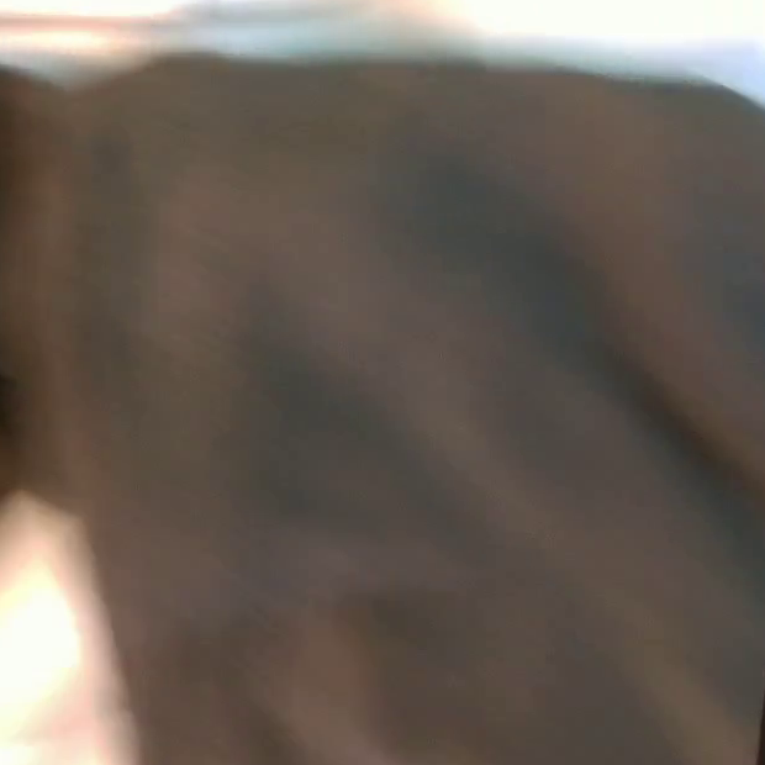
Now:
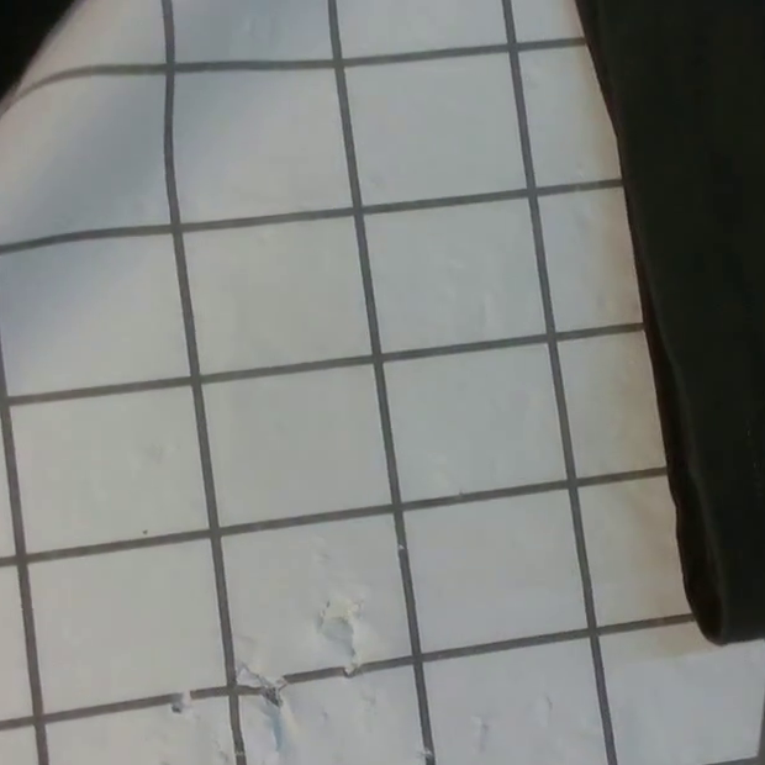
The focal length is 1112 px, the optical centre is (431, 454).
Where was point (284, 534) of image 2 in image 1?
out of view
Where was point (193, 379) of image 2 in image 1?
out of view
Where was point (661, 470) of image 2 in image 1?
out of view
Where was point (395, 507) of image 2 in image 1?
out of view
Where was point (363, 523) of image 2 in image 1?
out of view
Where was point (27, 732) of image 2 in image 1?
out of view
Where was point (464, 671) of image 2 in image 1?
out of view
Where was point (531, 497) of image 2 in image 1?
out of view
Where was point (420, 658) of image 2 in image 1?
out of view
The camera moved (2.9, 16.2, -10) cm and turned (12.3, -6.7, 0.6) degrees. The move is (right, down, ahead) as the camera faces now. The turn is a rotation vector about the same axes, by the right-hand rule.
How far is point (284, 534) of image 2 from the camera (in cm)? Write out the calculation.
Same point in image 1: out of view, so can't triangulate
Depth by eye ~ 28.9 cm
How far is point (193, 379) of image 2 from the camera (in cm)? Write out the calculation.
Same point in image 1: out of view, so can't triangulate
Depth by eye ~ 28.8 cm
